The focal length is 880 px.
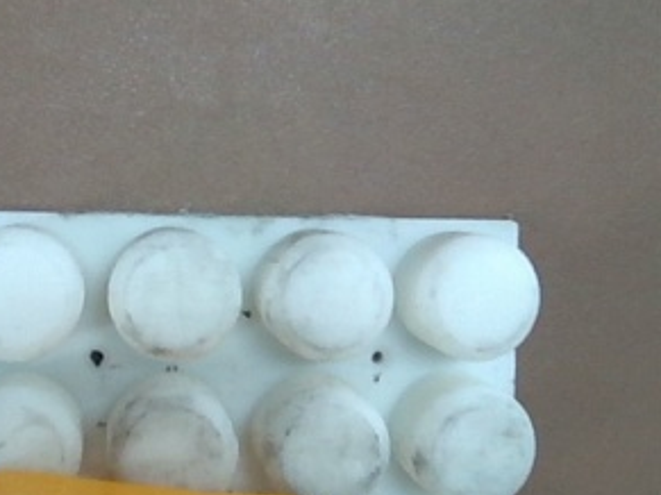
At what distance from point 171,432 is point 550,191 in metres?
0.106

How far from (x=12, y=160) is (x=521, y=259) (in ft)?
0.367

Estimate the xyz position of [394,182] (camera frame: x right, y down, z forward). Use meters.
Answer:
(0.014, -0.015, 0.209)

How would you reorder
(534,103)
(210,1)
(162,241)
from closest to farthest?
(162,241), (210,1), (534,103)

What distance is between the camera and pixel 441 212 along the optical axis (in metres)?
0.212

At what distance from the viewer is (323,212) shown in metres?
0.205

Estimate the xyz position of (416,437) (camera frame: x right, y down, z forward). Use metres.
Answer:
(0.018, 0.040, 0.193)

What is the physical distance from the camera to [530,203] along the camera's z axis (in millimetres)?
217

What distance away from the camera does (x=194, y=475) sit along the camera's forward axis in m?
0.178

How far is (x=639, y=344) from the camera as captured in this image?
0.226 meters

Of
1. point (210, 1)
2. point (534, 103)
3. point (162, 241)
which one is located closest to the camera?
point (162, 241)

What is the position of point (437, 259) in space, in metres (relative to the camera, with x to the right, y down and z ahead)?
(0.022, 0.002, 0.190)

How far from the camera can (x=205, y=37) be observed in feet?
0.641

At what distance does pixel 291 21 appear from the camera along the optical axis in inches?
7.89

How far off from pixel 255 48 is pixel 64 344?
7.9 centimetres

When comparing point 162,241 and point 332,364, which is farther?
point 332,364

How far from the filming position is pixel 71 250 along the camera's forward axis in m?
0.185

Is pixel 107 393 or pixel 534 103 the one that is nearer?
pixel 107 393

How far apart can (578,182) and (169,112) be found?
3.89 inches

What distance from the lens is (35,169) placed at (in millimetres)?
188

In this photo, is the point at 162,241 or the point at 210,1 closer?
the point at 162,241

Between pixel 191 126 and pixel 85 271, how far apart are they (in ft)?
0.133

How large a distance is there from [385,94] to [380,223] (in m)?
0.030
